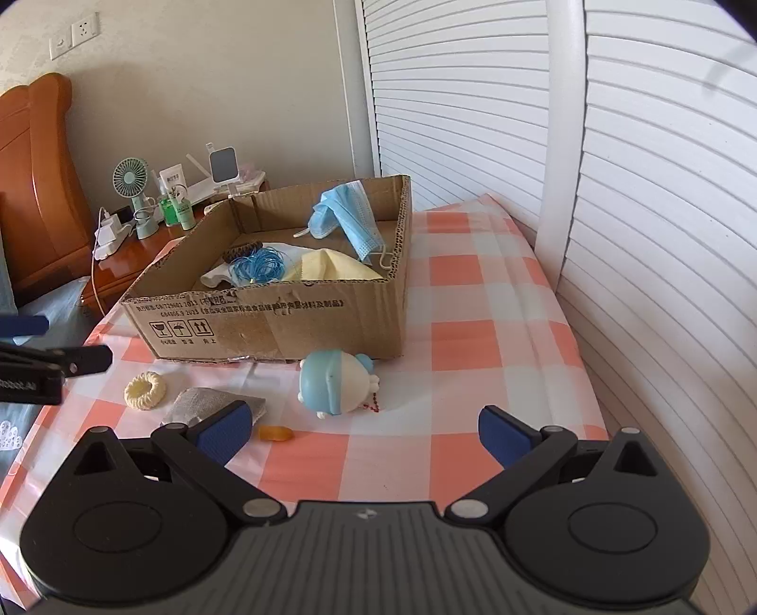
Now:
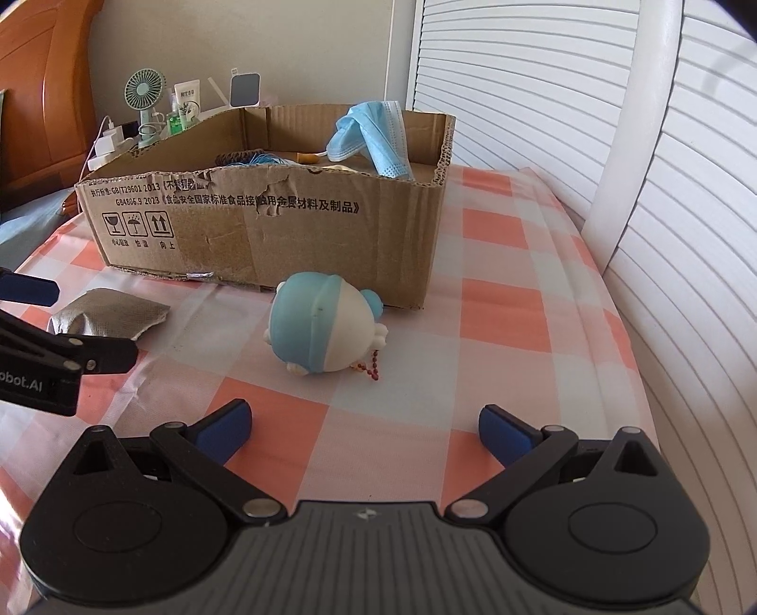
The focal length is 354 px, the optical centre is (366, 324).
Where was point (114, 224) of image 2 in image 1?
[161, 329]
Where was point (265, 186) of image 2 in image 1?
[277, 297]
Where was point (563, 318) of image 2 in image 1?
[512, 337]
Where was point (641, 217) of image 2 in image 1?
[579, 229]
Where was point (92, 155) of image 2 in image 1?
[97, 246]
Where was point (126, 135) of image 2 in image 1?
[122, 221]
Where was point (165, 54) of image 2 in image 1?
[141, 138]
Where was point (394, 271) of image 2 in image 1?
[376, 337]
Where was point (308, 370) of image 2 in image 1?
[331, 414]
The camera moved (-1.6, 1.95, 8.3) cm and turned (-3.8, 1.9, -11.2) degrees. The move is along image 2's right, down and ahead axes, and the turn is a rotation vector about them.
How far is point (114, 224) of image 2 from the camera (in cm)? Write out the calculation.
Match in image 1: (161, 329)
Lens distortion: too large to triangulate
Depth ≈ 19.4 cm
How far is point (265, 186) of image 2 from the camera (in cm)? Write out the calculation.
Match in image 1: (277, 297)
Lens distortion: too large to triangulate
Depth ≈ 15.8 cm
